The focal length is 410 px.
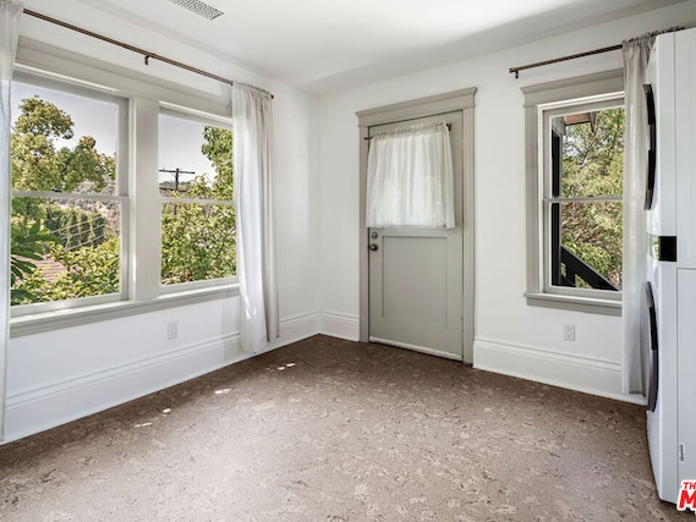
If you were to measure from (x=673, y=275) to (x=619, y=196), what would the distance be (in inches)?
56.3

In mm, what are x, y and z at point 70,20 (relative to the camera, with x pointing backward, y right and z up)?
(-2471, -1697, 1471)

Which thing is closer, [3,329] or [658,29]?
[3,329]

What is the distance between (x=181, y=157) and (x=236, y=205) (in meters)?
0.57

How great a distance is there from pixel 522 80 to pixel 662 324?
2.21 metres

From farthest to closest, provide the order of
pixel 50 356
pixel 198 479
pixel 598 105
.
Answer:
pixel 598 105 > pixel 50 356 > pixel 198 479

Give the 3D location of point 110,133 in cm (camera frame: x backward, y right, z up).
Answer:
(-281, -165, 88)

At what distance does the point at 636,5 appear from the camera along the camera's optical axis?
8.52 ft

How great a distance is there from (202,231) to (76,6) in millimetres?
1673

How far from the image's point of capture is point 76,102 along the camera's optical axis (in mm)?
2624

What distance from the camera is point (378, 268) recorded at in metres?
4.05

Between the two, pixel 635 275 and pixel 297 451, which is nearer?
pixel 297 451

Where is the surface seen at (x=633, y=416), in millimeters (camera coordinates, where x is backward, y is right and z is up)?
(-2542, 1769, -965)

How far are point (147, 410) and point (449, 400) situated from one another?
79.0 inches

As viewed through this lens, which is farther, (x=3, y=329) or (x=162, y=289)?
(x=162, y=289)

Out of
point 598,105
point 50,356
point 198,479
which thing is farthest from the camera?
point 598,105

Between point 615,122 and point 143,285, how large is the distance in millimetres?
3576

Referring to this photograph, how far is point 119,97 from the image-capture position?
2.82m

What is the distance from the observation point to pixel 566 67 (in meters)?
2.97

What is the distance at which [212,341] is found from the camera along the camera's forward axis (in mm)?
3391

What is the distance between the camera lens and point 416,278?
150 inches

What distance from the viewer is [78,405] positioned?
2.55 meters

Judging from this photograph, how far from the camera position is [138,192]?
2896 millimetres
